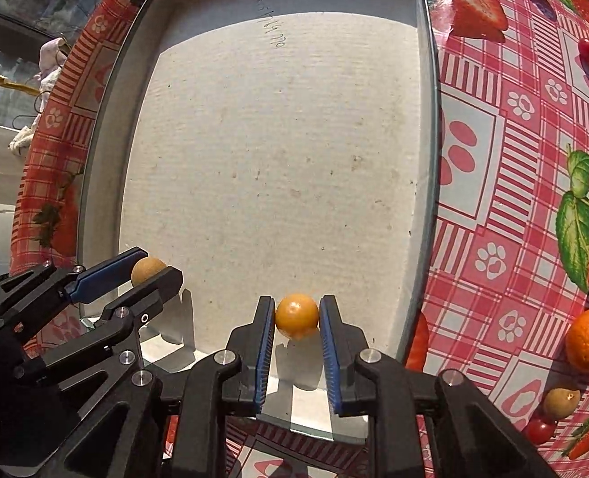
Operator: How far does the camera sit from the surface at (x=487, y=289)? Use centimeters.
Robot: roughly 11.5 centimeters
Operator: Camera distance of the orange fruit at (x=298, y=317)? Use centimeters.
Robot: roughly 11.7 centimeters
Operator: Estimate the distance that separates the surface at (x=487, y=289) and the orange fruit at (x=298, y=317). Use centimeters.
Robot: roughly 9.9 centimeters
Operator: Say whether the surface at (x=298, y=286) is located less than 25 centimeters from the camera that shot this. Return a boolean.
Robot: true
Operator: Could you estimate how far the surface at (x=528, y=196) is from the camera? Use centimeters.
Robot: roughly 10.7 centimeters
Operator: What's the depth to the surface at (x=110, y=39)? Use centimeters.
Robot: roughly 15.8 centimeters
